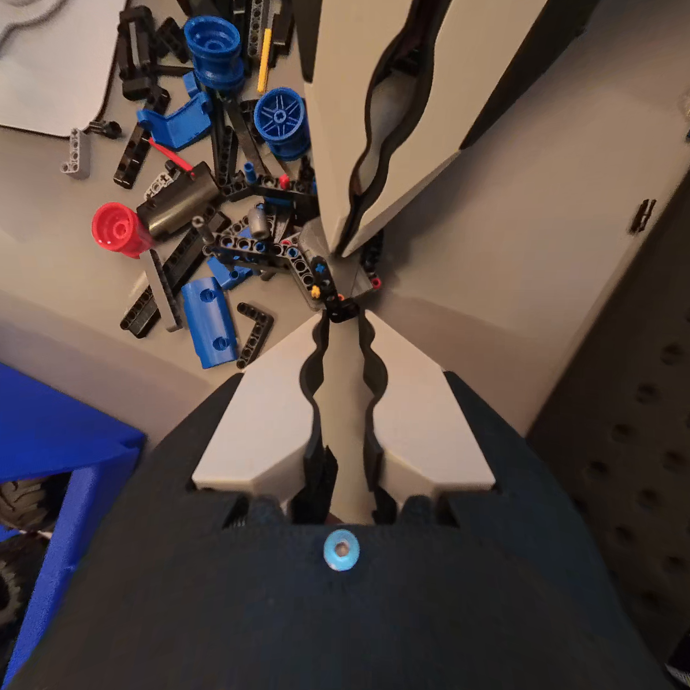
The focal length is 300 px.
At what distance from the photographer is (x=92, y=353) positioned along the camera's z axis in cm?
21.2

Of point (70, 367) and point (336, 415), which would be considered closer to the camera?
point (336, 415)

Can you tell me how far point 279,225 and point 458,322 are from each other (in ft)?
0.383

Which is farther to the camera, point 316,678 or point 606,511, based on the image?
point 606,511

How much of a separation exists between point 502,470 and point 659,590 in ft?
0.523

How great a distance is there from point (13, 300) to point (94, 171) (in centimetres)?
11.6

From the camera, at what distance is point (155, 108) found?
19.8cm

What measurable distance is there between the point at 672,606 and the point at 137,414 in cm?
31.4

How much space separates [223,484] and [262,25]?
0.860ft

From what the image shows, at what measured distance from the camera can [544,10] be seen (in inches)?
3.28

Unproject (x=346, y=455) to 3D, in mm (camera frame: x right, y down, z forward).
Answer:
(1, 69, 184)

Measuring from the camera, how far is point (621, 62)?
0.160 metres

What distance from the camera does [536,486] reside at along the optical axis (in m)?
0.062

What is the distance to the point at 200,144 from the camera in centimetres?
19.9

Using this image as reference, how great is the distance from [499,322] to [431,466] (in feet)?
0.429

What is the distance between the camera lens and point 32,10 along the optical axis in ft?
0.691

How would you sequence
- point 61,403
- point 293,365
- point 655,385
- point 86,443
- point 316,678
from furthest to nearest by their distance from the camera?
1. point 61,403
2. point 86,443
3. point 655,385
4. point 293,365
5. point 316,678

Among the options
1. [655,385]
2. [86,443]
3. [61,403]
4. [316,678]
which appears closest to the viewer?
[316,678]

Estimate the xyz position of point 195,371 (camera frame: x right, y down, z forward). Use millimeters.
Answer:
(-101, 17, 200)

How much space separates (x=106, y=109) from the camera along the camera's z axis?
21.1cm

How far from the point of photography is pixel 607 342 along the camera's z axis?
0.493 ft

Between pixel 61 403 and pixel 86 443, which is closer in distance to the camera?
pixel 86 443

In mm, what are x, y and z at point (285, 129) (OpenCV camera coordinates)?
(-35, -129, 176)
